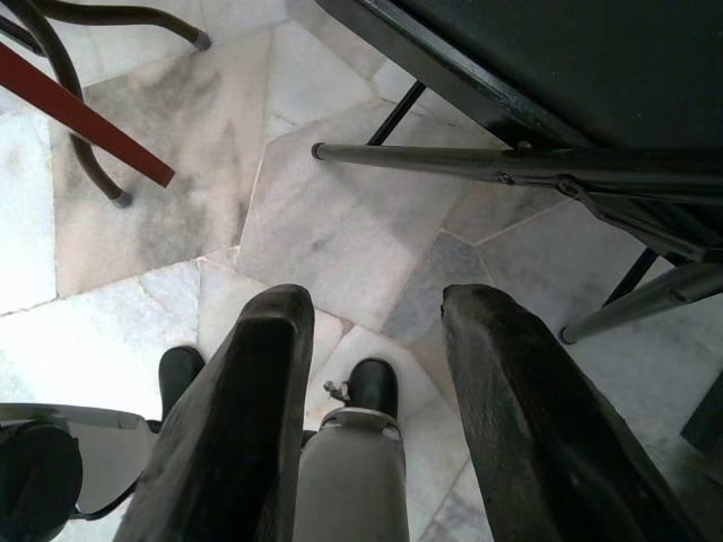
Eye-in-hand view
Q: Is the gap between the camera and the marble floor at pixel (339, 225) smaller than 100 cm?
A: Yes
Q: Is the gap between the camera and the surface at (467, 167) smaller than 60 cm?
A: Yes
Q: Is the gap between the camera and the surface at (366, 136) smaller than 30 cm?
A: No
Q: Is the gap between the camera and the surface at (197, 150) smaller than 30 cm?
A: No
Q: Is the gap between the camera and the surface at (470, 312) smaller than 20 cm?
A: Yes
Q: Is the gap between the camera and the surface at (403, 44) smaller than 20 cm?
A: No
